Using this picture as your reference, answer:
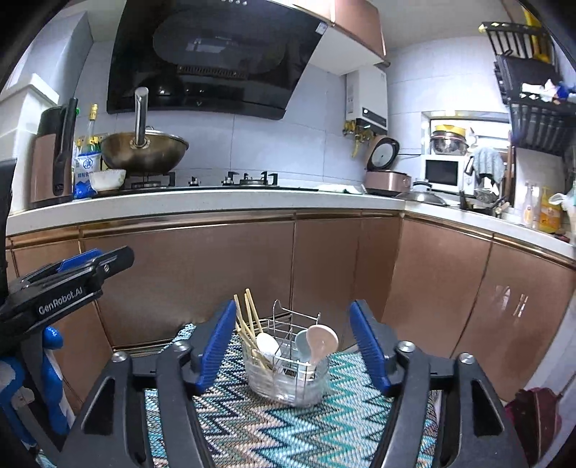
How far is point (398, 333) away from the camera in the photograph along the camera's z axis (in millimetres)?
998

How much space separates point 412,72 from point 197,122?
161.0 centimetres

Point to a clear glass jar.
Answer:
(288, 377)

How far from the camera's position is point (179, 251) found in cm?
46.2

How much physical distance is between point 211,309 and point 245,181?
49.7 cm

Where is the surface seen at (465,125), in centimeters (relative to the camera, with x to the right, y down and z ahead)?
(118.4, -82.3, 101.1)

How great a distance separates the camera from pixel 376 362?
78 mm

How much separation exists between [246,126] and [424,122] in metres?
1.260

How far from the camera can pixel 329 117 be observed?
125.1cm

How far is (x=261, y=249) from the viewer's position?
0.583 m

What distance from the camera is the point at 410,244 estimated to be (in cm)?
92.3

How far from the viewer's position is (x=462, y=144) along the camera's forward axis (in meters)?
1.022

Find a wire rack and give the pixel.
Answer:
(288, 324)

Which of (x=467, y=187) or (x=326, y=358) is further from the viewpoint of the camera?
(x=467, y=187)

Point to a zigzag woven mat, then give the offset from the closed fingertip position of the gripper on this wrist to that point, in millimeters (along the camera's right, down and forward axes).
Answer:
(251,432), offset (-66, 259, 124)

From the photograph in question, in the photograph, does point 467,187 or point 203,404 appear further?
point 467,187

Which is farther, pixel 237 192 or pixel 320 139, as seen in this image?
pixel 320 139

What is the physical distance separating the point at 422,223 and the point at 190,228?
89.8 centimetres

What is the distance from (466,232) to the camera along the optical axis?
68.5cm

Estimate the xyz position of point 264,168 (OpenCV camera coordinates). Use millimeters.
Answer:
(-149, -405, 1118)
